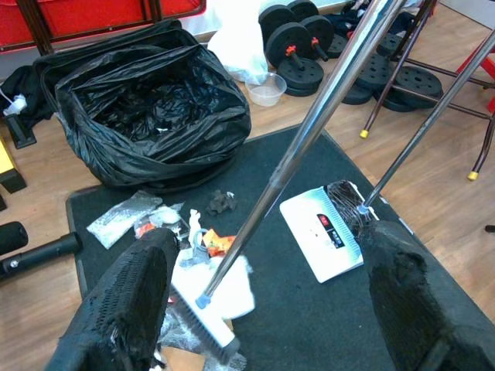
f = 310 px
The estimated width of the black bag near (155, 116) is forty-nine centimetres.
